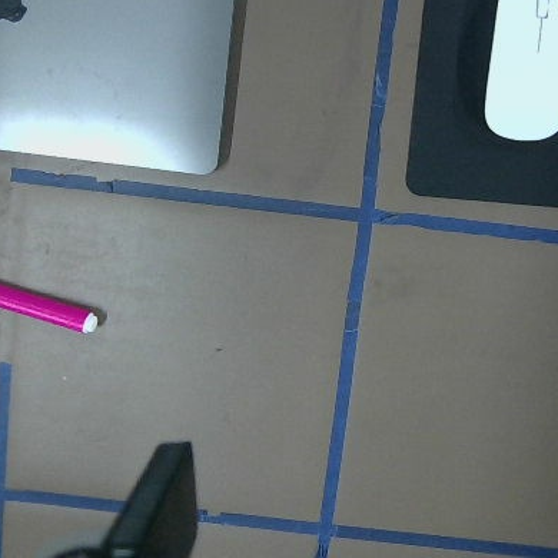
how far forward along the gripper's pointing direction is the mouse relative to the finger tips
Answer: 11.4 in.
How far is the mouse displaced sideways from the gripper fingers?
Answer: From here, 4.4 in right.
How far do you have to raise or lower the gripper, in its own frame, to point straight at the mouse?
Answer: Roughly 4.7 in up.
